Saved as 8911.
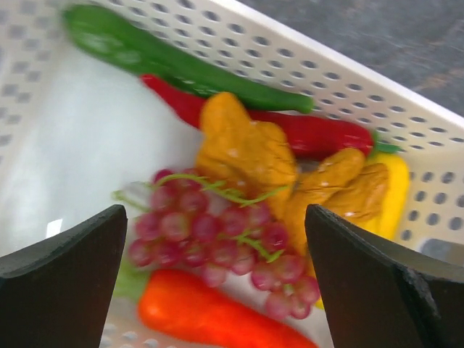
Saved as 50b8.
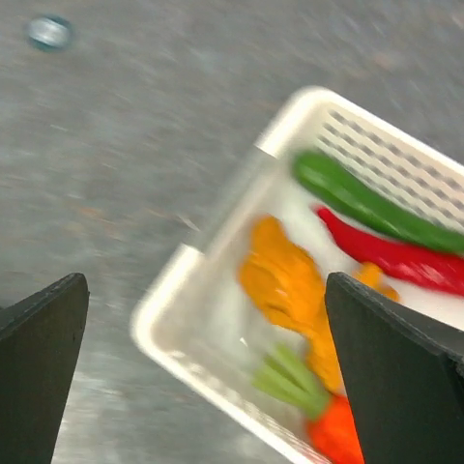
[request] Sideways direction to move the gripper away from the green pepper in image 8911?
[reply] right
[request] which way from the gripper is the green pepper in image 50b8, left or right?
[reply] right
